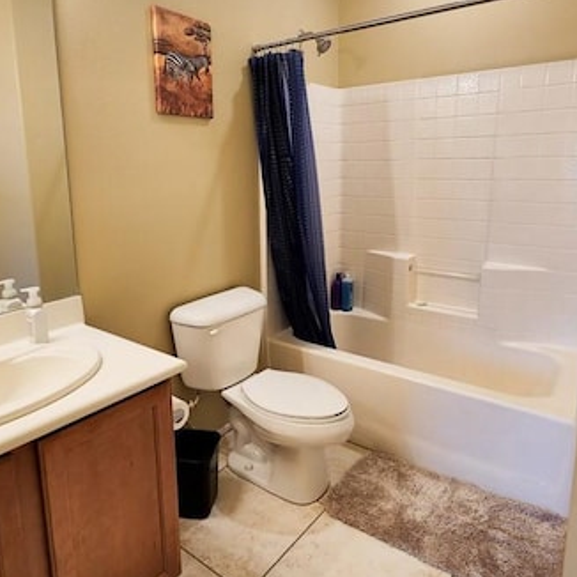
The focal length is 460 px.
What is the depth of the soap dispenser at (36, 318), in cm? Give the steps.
Endpoints: (30, 286), (43, 343)
Actual size ≈ 17.7 cm
Size in the image = √((43 - 30)² + (343 - 286)²) = 58 px
Distance from the camera = focal length × actual size / size in the image = 460 × 17.7 / 58 = 140.4 cm
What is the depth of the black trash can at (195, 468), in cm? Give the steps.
Endpoints: (198, 428), (192, 519)
Actual size ≈ 33.9 cm
Size in the image = √((198 - 192)² + (519 - 428)²) = 91 px
Distance from the camera = focal length × actual size / size in the image = 460 × 33.9 / 91 = 171.4 cm
